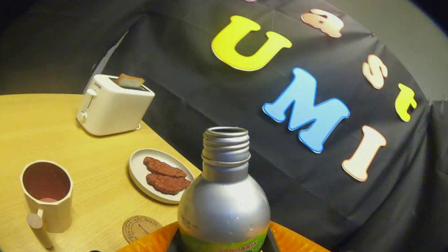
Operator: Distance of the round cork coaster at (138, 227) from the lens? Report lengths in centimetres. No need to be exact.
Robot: About 25 centimetres.
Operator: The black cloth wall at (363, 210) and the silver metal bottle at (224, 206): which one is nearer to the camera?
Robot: The silver metal bottle.
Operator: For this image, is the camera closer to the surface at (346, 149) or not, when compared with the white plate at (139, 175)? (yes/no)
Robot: No.
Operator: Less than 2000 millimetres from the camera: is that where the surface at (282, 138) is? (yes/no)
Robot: Yes.
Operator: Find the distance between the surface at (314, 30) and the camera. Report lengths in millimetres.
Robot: About 717 millimetres.
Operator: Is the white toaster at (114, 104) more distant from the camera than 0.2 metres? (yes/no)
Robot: Yes.
